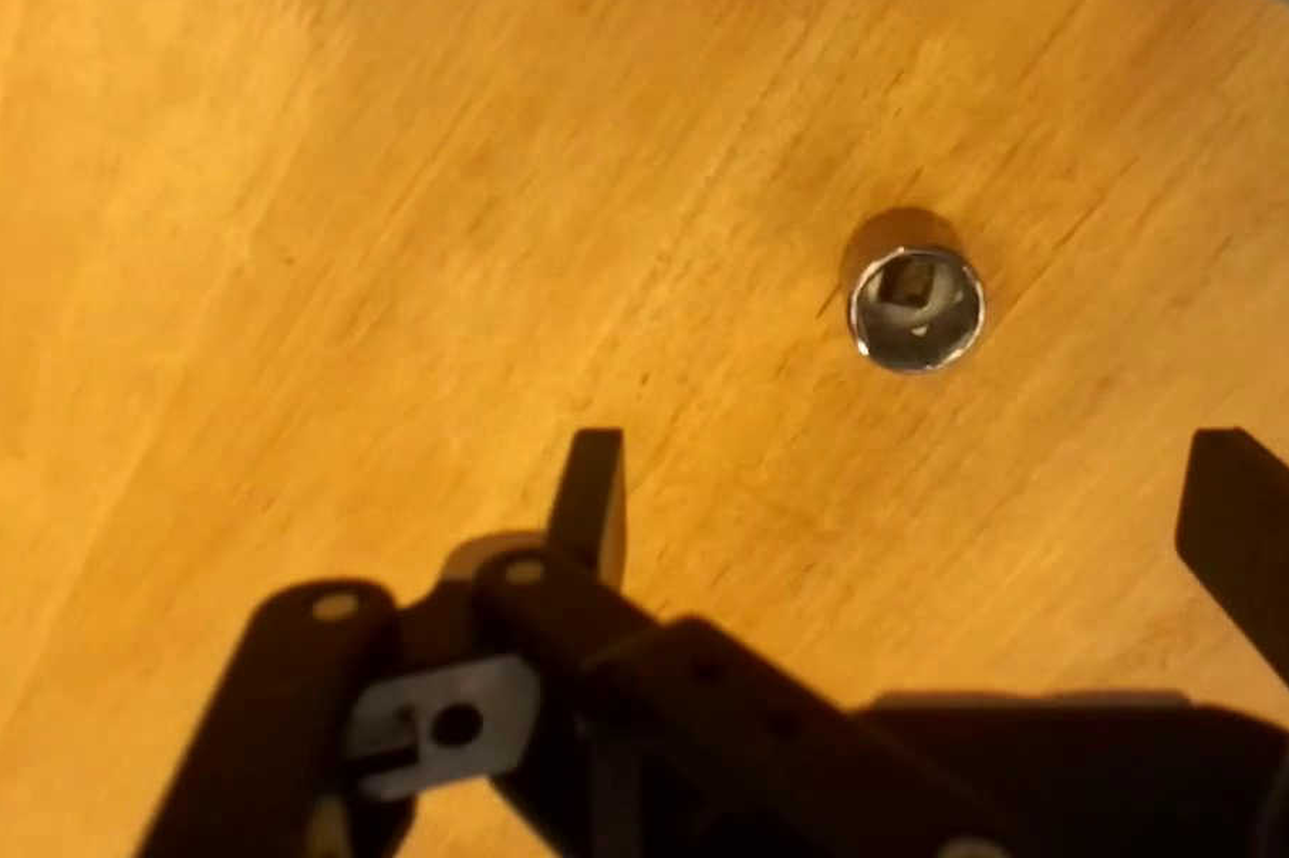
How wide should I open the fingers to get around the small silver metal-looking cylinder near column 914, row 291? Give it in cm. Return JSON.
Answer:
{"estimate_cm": 2.7}
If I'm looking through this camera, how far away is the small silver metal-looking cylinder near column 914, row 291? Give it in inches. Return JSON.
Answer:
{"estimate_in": 8.5}
